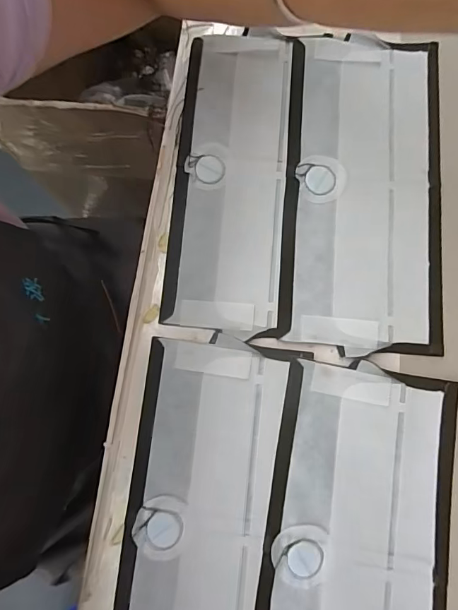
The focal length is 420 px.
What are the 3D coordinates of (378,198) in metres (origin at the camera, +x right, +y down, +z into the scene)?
(0.105, -0.075, 0.294)

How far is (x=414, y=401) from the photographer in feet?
0.88

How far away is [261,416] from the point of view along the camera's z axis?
27.1 centimetres

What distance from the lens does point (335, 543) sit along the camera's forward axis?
25.0cm

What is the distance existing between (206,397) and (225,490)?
5.9 centimetres

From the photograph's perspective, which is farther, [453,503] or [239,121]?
[239,121]

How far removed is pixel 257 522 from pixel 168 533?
5.5cm

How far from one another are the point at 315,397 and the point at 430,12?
208mm

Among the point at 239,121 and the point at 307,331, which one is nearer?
the point at 307,331

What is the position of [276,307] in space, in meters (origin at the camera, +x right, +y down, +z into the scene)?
(0.032, 0.002, 0.287)

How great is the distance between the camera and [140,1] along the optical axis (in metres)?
0.27

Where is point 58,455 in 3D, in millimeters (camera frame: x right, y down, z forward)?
(-134, 118, 327)

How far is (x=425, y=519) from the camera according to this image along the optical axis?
253 millimetres

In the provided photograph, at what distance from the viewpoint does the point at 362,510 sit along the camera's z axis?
0.25 m

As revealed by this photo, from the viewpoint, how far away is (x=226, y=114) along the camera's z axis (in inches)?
12.15

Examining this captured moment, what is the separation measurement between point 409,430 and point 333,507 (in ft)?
0.22

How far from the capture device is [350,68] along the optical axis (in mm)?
314

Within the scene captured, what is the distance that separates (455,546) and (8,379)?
0.29m

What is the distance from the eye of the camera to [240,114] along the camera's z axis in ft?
1.01

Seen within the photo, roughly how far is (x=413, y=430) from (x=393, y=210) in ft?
0.49
